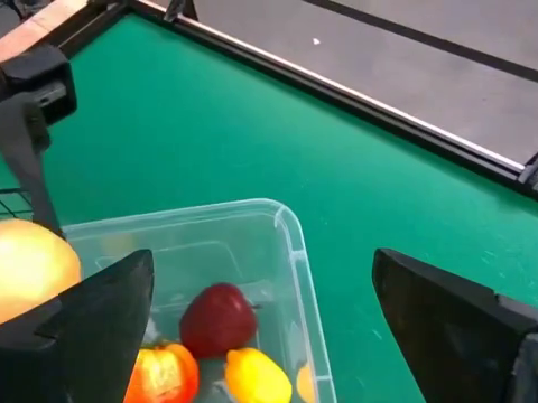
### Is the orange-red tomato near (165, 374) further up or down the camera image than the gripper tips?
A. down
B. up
A

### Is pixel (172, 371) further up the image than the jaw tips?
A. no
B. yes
A

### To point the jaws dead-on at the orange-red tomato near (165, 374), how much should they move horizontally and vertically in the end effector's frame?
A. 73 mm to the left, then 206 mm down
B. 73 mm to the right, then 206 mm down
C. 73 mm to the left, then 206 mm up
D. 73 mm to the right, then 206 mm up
A

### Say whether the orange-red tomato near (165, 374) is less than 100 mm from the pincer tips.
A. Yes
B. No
B

